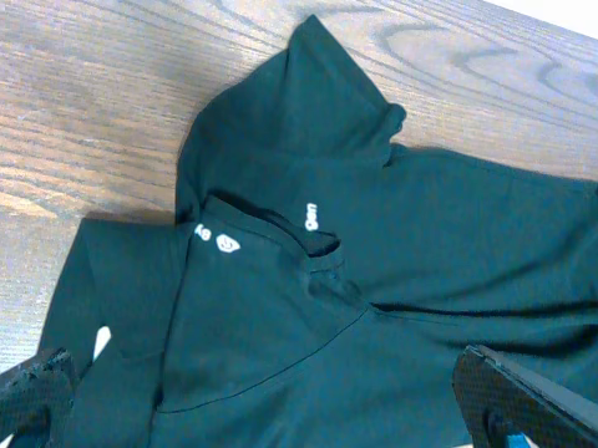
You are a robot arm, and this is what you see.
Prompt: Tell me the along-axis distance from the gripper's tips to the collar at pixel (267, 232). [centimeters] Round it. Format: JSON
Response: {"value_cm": 24}

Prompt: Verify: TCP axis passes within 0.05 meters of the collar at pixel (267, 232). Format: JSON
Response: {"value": false}

